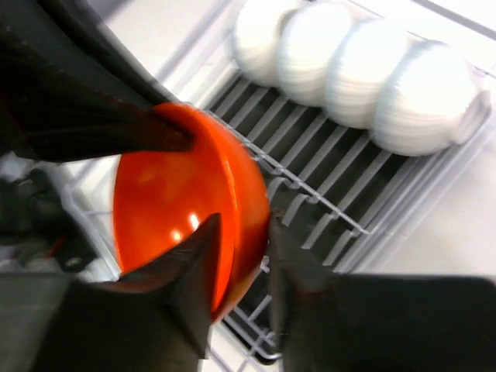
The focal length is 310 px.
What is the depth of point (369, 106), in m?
0.304
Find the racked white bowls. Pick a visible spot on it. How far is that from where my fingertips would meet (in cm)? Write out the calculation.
Where the fingertips would meet: pixel (242, 222), depth ≈ 14.9 cm
Racked white bowls: pixel (356, 74), depth ≈ 29.6 cm
Forward = object depth - fingertip depth = 29.6 - 14.9 = 14.7 cm
Right of the fingertips ≈ 10.6 cm
Down from the fingertips ≈ -12.6 cm
Straight-line distance = sqrt(forward^2 + right^2 + down^2) = sqrt(14.7^2 + 10.6^2 + (-12.6)^2) = 22.1 cm
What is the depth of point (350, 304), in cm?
3.2
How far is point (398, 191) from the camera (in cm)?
35.7
